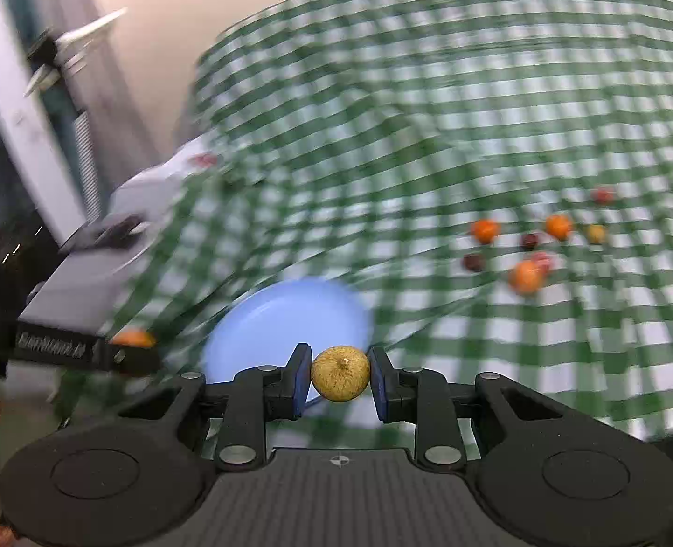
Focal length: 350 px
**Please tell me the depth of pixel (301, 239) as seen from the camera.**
Depth: 58.4 centimetres.

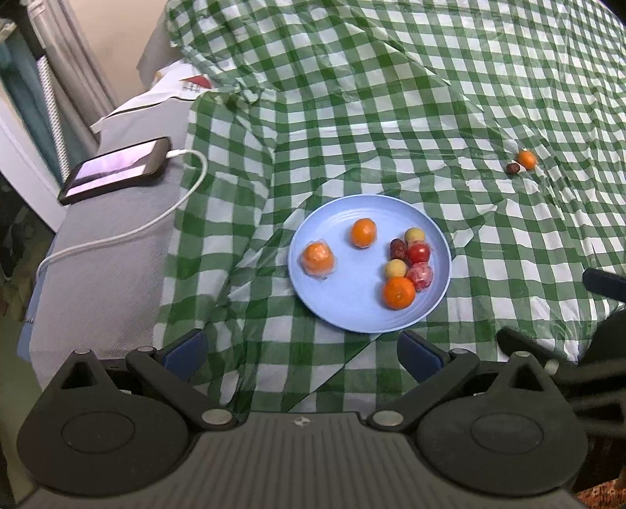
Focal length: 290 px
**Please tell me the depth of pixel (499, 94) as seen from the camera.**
Depth: 45.5 centimetres.

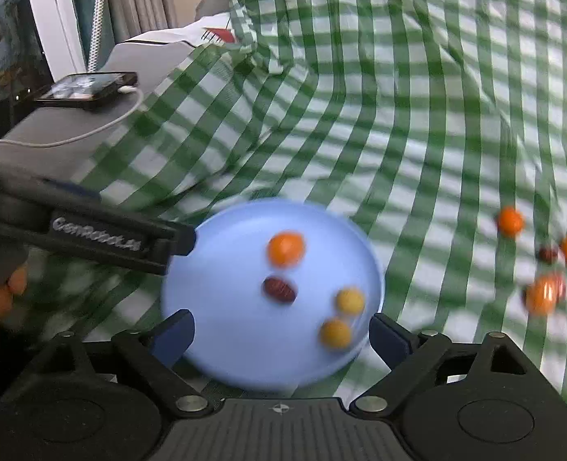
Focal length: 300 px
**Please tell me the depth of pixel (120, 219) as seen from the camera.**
Depth: 11.8 centimetres.

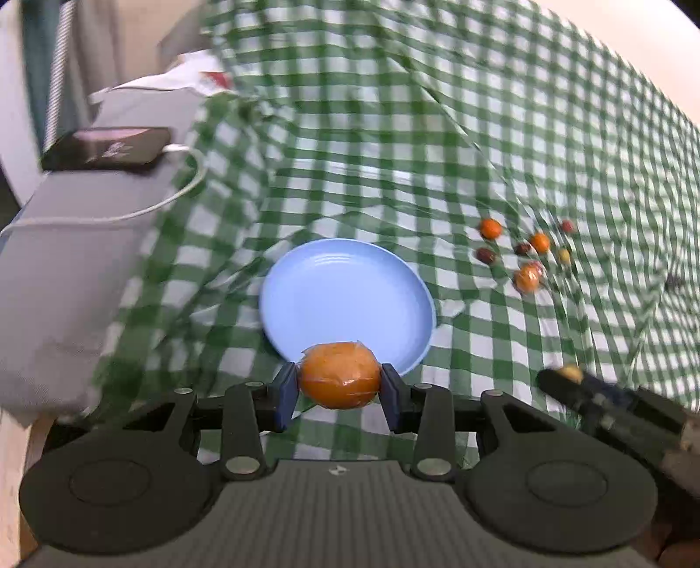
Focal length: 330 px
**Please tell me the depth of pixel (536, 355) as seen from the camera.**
Depth: 37.9 centimetres.

